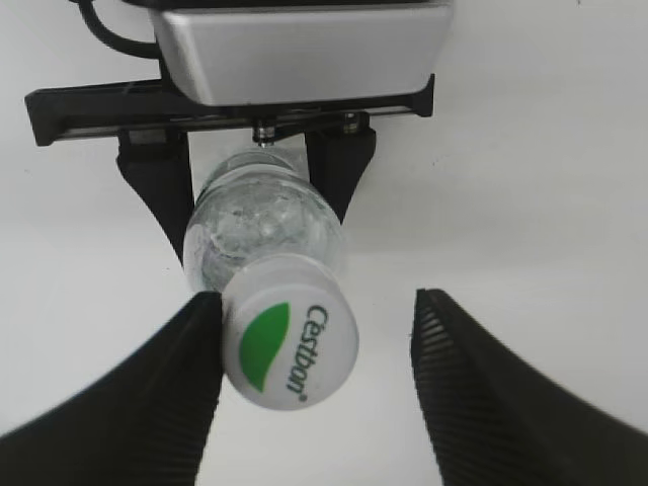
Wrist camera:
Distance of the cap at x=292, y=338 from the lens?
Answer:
I'd say 110 mm.
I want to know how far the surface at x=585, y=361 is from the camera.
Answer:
Maybe 323 mm.
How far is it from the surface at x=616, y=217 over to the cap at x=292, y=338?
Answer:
About 269 mm apart.
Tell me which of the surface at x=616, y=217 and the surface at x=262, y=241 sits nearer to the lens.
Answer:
The surface at x=262, y=241.
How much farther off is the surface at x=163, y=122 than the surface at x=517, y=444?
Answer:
128 mm farther.
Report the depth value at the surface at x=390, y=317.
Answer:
The surface at x=390, y=317 sits about 305 mm away.
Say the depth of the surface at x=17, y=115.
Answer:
It's roughly 261 mm from the lens.
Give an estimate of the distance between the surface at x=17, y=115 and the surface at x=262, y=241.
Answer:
190 mm
